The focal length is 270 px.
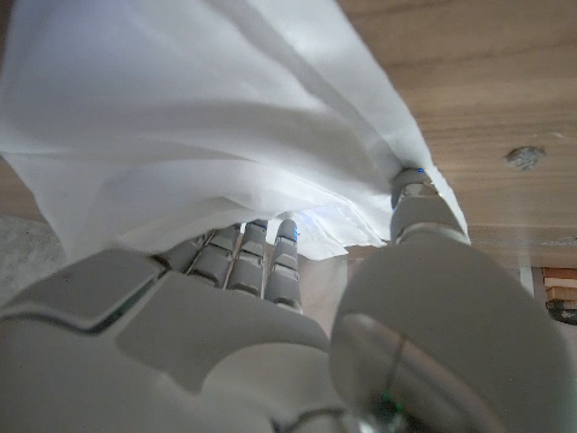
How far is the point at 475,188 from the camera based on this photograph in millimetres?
165

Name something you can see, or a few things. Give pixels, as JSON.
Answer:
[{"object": "cloth", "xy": [201, 132]}]

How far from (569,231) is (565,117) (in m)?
0.23

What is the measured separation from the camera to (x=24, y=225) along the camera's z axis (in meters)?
0.35

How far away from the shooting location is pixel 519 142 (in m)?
0.12

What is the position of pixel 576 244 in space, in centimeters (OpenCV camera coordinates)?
(31.1, 2.9, 31.9)

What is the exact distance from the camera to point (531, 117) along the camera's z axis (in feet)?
0.33

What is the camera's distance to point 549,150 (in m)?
0.12

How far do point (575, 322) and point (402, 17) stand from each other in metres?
0.71

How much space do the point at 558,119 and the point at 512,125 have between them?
1.2 centimetres

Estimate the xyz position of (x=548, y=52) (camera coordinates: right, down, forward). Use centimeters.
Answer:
(6.5, -3.8, 7.5)

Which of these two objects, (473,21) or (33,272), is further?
(33,272)

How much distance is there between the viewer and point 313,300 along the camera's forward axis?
59.5 centimetres

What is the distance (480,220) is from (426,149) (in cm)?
15.8

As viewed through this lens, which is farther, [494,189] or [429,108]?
[494,189]

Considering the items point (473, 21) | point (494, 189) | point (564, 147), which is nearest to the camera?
point (473, 21)

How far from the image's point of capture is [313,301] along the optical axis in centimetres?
59.5

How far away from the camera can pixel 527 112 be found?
0.10 metres
